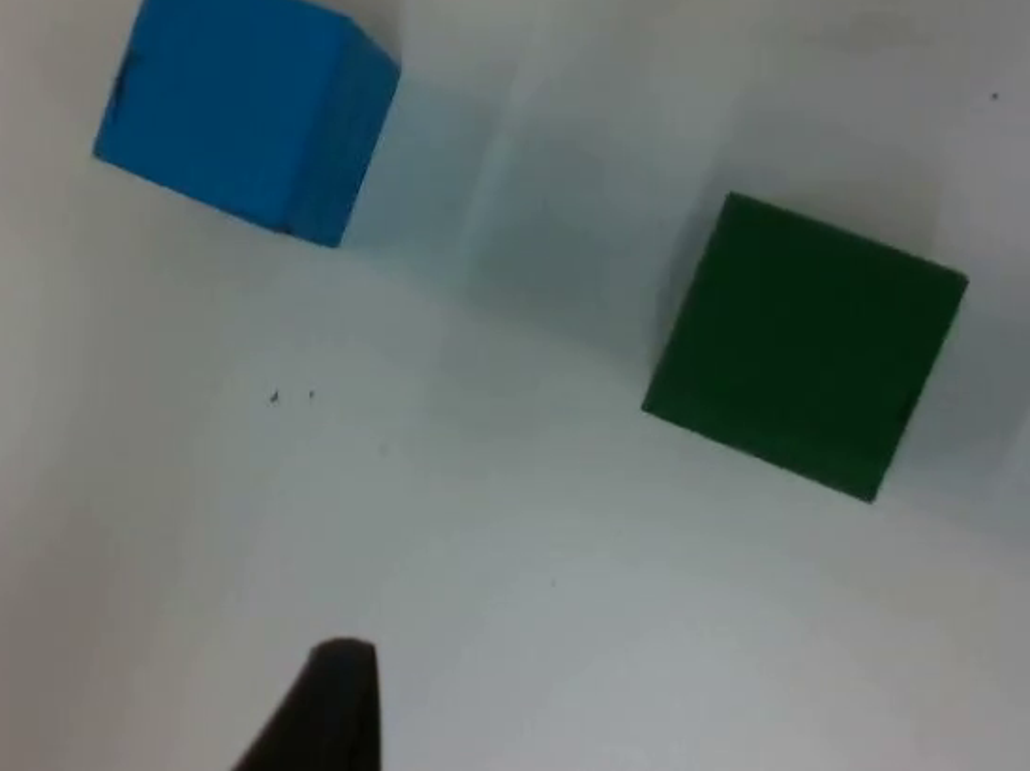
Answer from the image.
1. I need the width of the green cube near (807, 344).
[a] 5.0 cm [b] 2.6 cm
[a]
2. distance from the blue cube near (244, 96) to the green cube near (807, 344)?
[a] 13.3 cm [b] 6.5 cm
[a]
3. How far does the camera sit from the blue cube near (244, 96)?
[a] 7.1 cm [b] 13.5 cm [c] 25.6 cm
[c]
